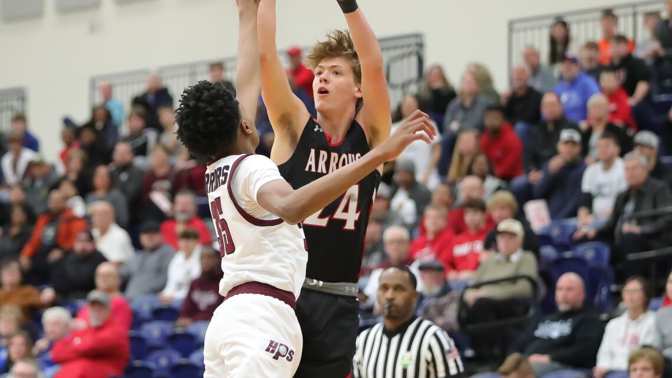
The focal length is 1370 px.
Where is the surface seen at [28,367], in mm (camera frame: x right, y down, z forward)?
(-2682, 1559, 11896)

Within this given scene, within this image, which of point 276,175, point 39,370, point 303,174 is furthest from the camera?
point 39,370

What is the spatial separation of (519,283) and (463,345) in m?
0.70

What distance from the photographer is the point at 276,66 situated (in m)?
5.93

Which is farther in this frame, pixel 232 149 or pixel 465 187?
pixel 465 187

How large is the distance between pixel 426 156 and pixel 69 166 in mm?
4952

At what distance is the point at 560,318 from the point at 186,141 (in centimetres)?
638

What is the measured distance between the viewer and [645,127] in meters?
15.2

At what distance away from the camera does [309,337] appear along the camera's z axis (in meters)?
5.87

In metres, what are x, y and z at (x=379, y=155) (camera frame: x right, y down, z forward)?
(0.16, -0.12, 4.86)

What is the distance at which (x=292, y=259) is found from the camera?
527 centimetres

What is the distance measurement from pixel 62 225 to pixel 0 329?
2643mm

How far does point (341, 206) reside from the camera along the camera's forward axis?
596cm

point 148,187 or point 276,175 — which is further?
point 148,187

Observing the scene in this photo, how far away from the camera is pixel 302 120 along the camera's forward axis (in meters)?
6.03

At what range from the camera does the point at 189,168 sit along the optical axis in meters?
16.3

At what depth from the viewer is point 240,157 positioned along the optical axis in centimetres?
520

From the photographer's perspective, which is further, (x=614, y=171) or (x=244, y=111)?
(x=614, y=171)

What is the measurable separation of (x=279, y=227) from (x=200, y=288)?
8330 mm

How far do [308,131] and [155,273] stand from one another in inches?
360

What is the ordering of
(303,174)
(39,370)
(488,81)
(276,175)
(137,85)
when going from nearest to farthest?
(276,175) < (303,174) < (39,370) < (488,81) < (137,85)

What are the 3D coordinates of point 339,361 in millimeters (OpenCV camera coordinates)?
(13, 741, 5900)

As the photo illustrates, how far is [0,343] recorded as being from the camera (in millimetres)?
13710
